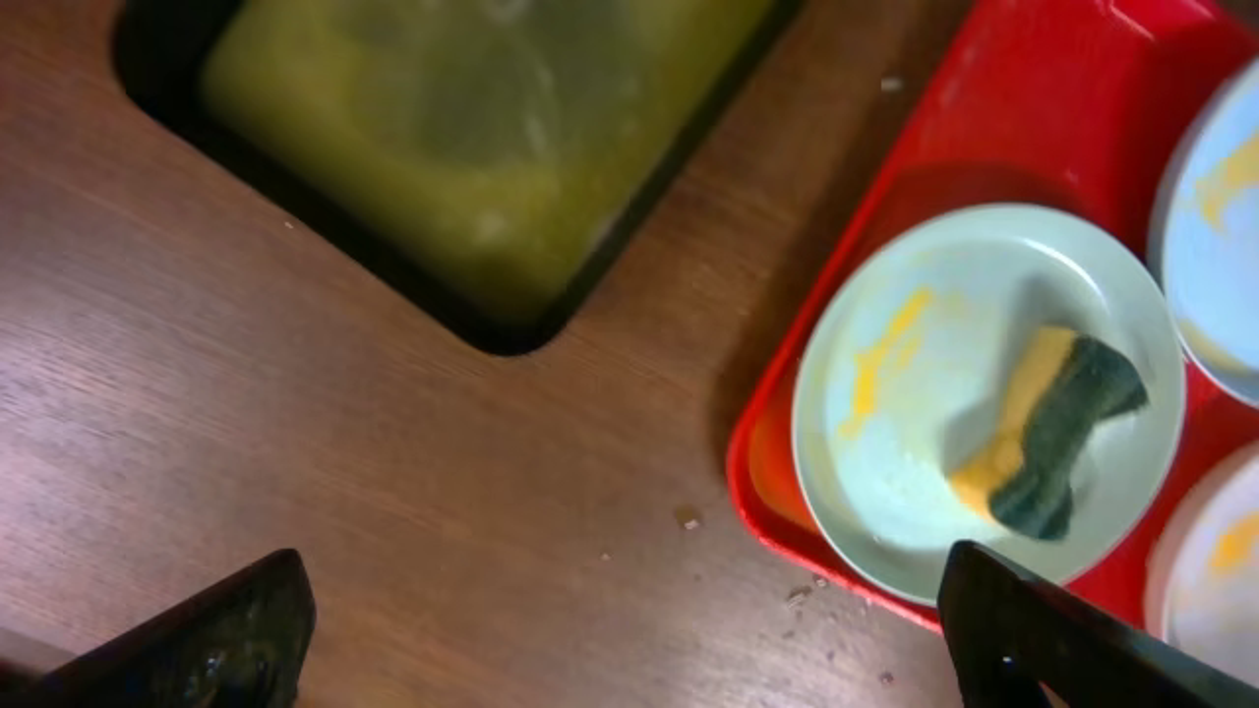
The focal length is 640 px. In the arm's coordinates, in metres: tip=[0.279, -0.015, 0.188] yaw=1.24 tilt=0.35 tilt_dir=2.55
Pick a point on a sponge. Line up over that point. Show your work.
Sponge: pixel (1073, 386)
Where the gripper would land: (588, 377)
Gap right in the picture ≈ 0.215 m
Gap up in the picture ≈ 0.000 m
Picture right, in the arm's axes = (cos(yaw), sin(yaw)) = (cos(1.24), sin(1.24)) = (0.325, 0.946)
Picture up, in the arm's axes = (-sin(yaw), cos(yaw)) = (-0.946, 0.325)
Move = gap right × picture right + gap up × picture up = 0.215 × (0.325, 0.946) + 0.000 × (-0.946, 0.325) = (0.070, 0.203) m
Goal = tip + move = (0.279, -0.015) + (0.070, 0.203) = (0.349, 0.188) m
Distance to move = √(0.070² + 0.203²) = 0.215 m
Already lined up (within 0.02 m)? 0.215 ≥ 0.02, so no
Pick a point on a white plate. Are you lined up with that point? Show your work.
White plate: pixel (1016, 266)
Where the gripper would land: (588, 377)
Gap right in the picture ≈ 0.201 m
Gap up in the picture ≈ 0.053 m
Picture right, in the arm's axes = (cos(yaw), sin(yaw)) = (cos(1.24), sin(1.24)) = (0.325, 0.946)
Picture up, in the arm's axes = (-sin(yaw), cos(yaw)) = (-0.946, 0.325)
Move = gap right × picture right + gap up × picture up = 0.201 × (0.325, 0.946) + 0.053 × (-0.946, 0.325) = (0.015, 0.207) m
Goal = tip + move = (0.279, -0.015) + (0.015, 0.207) = (0.294, 0.192) m
Distance to move = √(0.015² + 0.207²) = 0.208 m
Lined up (within 0.02 m)? 0.208 ≥ 0.02, so no
